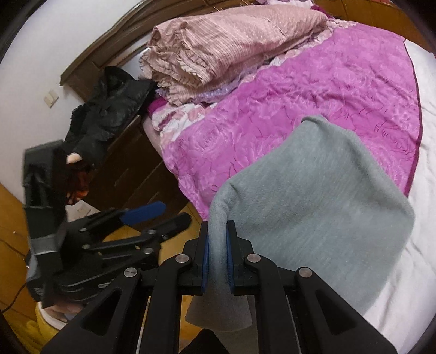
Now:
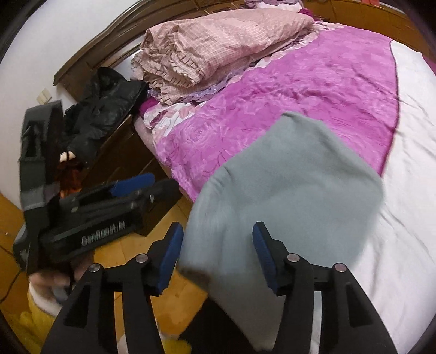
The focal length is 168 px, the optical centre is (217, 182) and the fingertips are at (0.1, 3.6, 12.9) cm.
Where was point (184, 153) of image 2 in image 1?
[192, 162]
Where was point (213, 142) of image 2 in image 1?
[224, 150]
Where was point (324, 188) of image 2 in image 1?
[348, 213]
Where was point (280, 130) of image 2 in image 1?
[302, 138]
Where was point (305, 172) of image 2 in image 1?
[328, 191]
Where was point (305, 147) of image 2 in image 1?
[330, 161]
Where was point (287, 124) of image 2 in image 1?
[312, 132]
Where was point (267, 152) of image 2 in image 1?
[285, 165]
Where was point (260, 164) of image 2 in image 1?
[276, 180]
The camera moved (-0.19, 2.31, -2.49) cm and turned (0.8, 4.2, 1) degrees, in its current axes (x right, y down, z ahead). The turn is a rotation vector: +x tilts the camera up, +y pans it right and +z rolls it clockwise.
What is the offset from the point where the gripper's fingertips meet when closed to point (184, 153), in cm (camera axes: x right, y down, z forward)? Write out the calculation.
Same point in image 1: (192, 162)
Lens distortion: small
Without the rotation = (192, 162) rotated by (-0.8, -4.2, -1) degrees = (179, 165)
Shift in y = 165 - 153 = 12 px
Pixels from centre = 165 - 182 = -17 px
Depth = (focal length * move down - pixels from centre * move ahead) / shift = (168 * 2.31 - (-17) * (-2.49)) / 12 = (388.08 - 42.33) / 12 = 345.75 / 12 = 28.8 cm
Right of the camera ~ -5.8 cm
Down from the camera ~ -5.1 cm
From the fingertips = (right, down, depth) - fingertips = (-5.8, -5.1, 28.8) - (0.1, 3.6, 12.9) = (-5.9, -8.7, 15.9) cm
Between the fingers? no
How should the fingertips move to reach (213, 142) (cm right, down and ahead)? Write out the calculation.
Same point in image 1: (224, 150)
Lens distortion: too large to triangulate
Estimated depth ~ 28.2 cm
Right of the camera ~ -0.8 cm
Down from the camera ~ -6.8 cm
From the fingertips = (right, down, depth) - fingertips = (-0.8, -6.8, 28.2) - (0.1, 3.6, 12.9) = (-0.9, -10.4, 15.3) cm
Between the fingers? no
